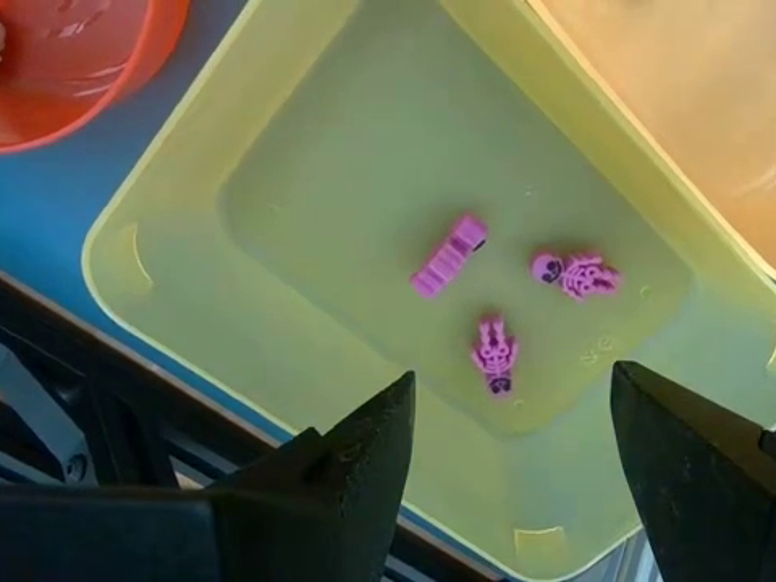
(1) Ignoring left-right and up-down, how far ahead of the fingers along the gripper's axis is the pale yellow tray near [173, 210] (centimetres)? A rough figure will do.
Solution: 7 cm
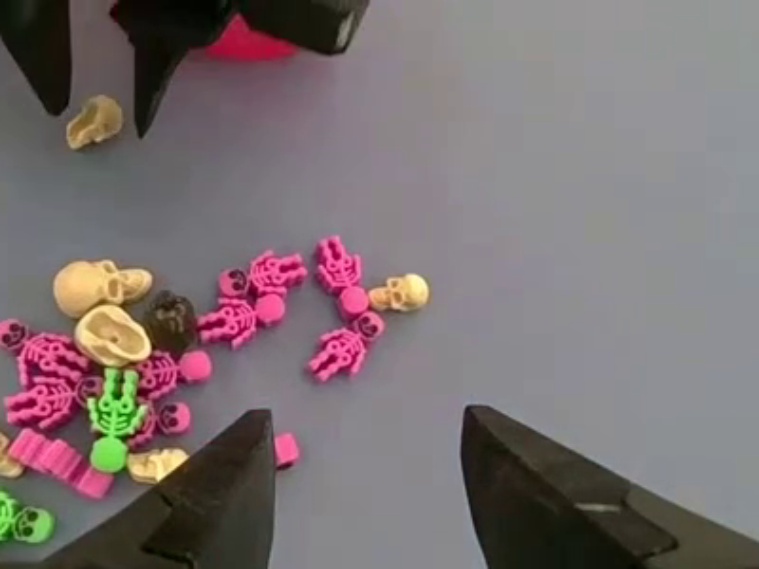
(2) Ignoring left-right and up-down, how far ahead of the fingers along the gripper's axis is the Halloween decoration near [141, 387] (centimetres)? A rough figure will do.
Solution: 10 cm
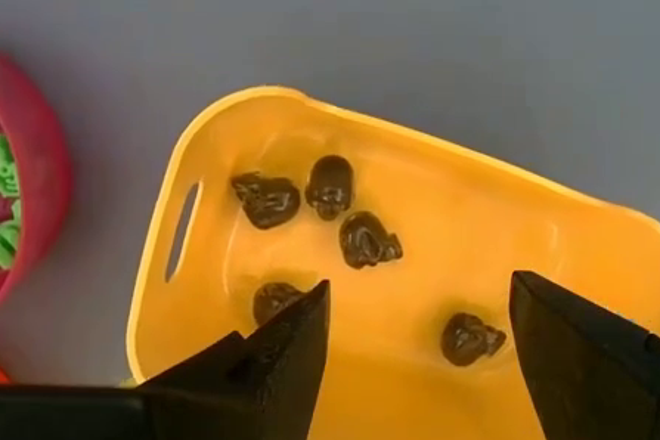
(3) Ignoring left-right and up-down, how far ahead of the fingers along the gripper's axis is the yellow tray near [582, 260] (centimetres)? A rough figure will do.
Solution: 7 cm
